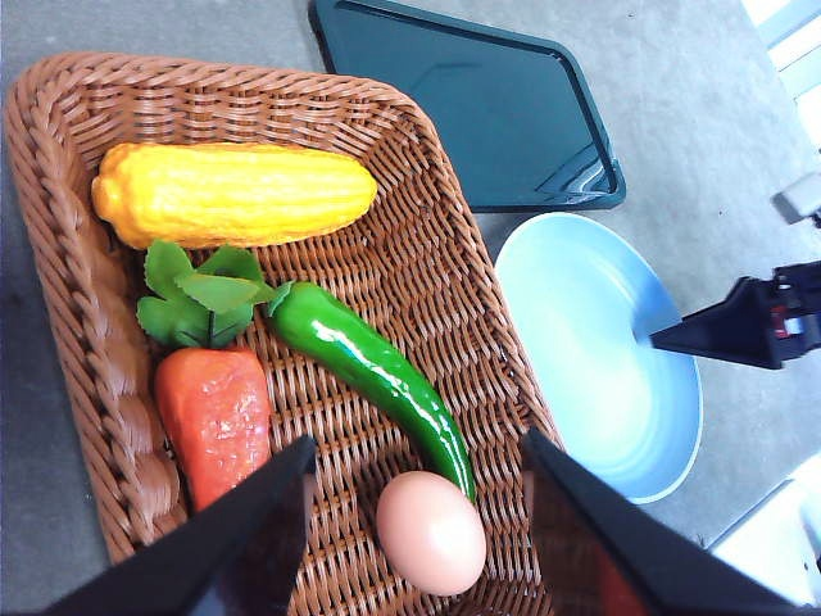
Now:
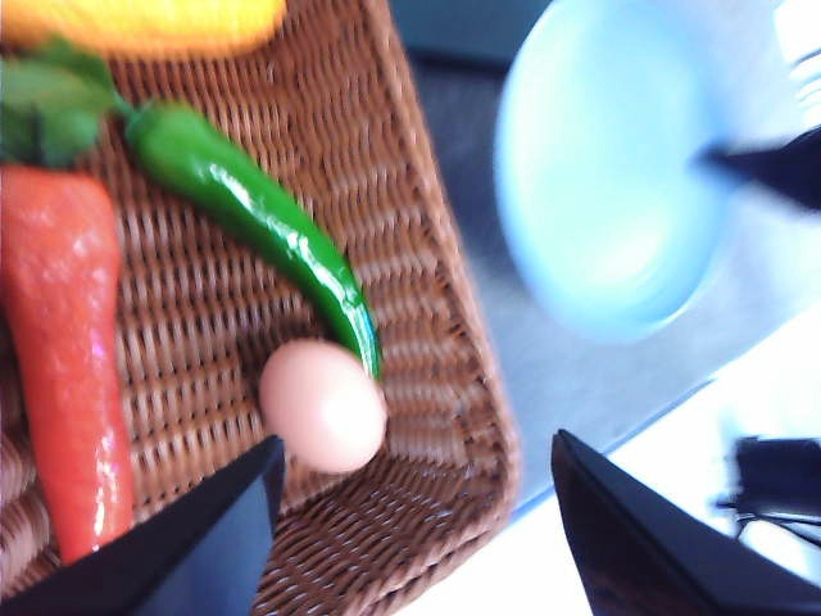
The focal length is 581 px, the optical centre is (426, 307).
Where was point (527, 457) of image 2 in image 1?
hidden
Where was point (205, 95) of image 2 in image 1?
[317, 266]
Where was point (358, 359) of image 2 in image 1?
[456, 484]
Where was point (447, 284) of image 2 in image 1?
[528, 410]
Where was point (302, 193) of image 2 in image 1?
[396, 338]
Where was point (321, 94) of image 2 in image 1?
[407, 256]
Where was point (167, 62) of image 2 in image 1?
[287, 244]
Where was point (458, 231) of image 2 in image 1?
hidden
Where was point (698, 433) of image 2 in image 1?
[784, 535]
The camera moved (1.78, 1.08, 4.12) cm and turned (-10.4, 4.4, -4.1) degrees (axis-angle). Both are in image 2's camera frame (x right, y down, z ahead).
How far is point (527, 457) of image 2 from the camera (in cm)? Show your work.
Match in image 1: hidden, so can't triangulate
Depth by eye ≈ 35.3 cm
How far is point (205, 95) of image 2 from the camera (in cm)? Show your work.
Match in image 1: (317, 266)
Lens distortion: small
Corrected for the turn = (317, 266) rotated by (10.4, -4.4, 4.1) degrees = (273, 146)
Shift in x = 273 - 205 = 68 px
Pixels from centre = 273 - 426 = -153 px
Depth = (focal length · move right - pixels from centre · move ahead) / shift = (581 · 1.78 - (-153) · 4.12) / 68 = (1034.18 - (-630.36)) / 68 = 1664.54 / 68 = 24.5 cm
